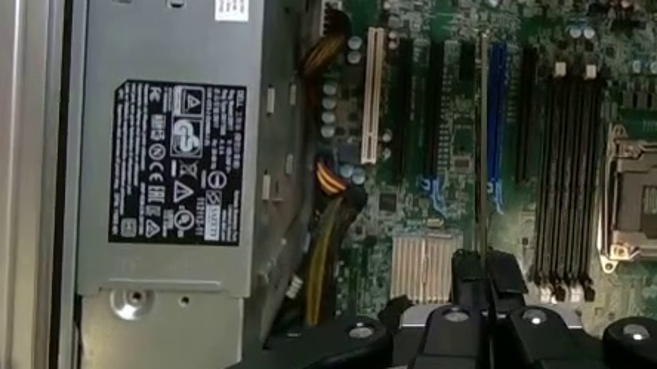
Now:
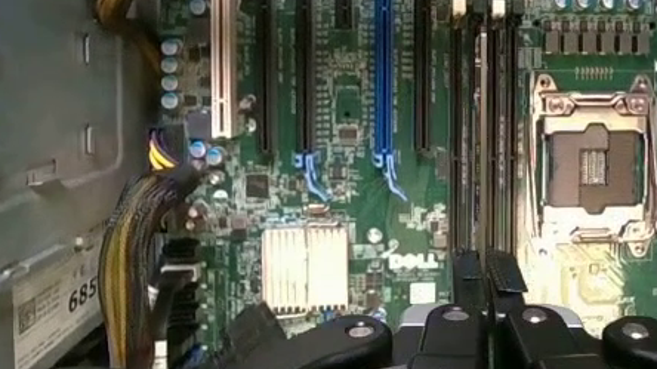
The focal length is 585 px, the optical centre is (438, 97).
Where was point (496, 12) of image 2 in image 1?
[588, 75]
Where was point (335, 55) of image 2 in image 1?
[455, 101]
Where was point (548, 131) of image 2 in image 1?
[619, 170]
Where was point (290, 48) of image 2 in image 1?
[421, 93]
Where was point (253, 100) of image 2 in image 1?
[390, 133]
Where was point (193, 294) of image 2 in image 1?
[334, 285]
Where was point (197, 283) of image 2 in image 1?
[337, 277]
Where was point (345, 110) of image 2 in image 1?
[461, 145]
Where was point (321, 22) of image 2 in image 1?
[446, 74]
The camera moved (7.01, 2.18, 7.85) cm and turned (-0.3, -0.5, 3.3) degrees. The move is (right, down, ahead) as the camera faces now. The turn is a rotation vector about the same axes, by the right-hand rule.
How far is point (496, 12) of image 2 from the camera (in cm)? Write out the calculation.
Match in image 1: (588, 75)
Lens distortion: small
Corrected for the turn = (588, 75) rotated by (0.3, 0.5, -3.3) degrees = (592, 63)
Disparity in x = 592 - 496 = 96 px
Pixels from centre = 592 - 438 = 154 px
Depth = (focal length · move right - pixels from centre · move ahead) / disparity = (585 · 7.01 - 154 · 7.85) / 96 = (4100.85 - 1208.9) / 96 = 2891.95 / 96 = 30.1 cm
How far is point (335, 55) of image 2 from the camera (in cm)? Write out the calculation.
Match in image 1: (455, 101)
Lens distortion: small
Corrected for the turn = (455, 101) rotated by (0.3, 0.5, -3.3) degrees = (460, 97)
Disparity in x = 460 - 335 = 125 px
Pixels from centre = 460 - 438 = 22 px
Depth = (focal length · move right - pixels from centre · move ahead) / disparity = (585 · 7.01 - 22 · 7.85) / 125 = (4100.85 - 172.7) / 125 = 3928.15 / 125 = 31.4 cm
